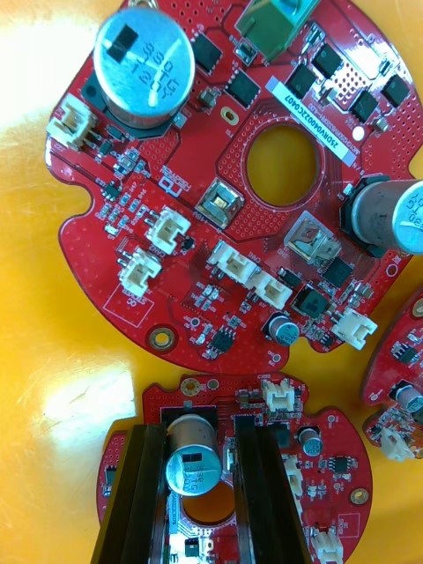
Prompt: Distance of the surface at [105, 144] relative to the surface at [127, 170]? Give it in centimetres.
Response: 0.7 cm

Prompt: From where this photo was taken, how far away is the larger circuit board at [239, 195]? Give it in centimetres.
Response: 7.9 cm

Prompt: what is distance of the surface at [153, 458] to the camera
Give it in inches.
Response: 3.4 in

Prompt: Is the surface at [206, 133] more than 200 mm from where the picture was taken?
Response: no

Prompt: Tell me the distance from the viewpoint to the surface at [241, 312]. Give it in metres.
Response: 0.086 m

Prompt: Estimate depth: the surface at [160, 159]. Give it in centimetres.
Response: 7.4 cm

